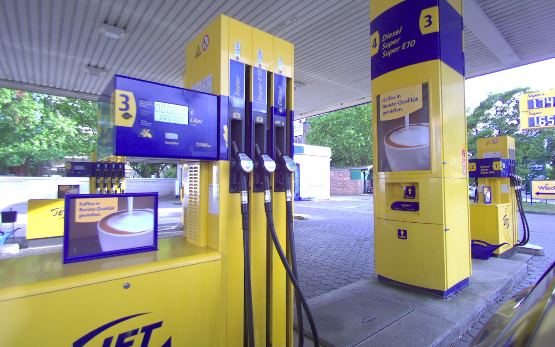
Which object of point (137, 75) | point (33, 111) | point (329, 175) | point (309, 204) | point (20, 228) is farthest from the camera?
point (33, 111)

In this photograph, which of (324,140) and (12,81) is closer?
(12,81)

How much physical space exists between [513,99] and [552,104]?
694 centimetres

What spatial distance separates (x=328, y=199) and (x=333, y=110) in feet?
42.7

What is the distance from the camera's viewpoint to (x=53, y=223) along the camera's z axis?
6.57 m

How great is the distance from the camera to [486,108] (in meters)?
22.6

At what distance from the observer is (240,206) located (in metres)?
18.0

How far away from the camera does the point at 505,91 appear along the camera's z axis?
22393 millimetres

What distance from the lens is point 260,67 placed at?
1568 mm

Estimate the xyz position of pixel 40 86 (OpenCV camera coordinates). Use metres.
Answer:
(-8.30, -2.87, 10.22)

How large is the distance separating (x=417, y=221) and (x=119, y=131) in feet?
39.6

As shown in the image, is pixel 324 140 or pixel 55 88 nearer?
pixel 55 88

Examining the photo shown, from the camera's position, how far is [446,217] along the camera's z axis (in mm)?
12940

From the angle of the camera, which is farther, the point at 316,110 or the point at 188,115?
the point at 316,110

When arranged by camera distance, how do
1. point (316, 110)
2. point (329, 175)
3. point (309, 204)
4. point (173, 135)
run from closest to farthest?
point (173, 135), point (316, 110), point (309, 204), point (329, 175)

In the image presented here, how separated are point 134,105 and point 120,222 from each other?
7515 mm

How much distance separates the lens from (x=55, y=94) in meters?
10.6

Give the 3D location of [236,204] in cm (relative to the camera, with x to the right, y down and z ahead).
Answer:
(-254, 223, 1951)

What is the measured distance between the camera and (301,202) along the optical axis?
70.7 ft

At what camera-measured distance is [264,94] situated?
6.02ft

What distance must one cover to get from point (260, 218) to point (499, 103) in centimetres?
2409

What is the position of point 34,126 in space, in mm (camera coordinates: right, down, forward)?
(-25661, -4553, 30829)

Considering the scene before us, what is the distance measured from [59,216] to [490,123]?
2737cm
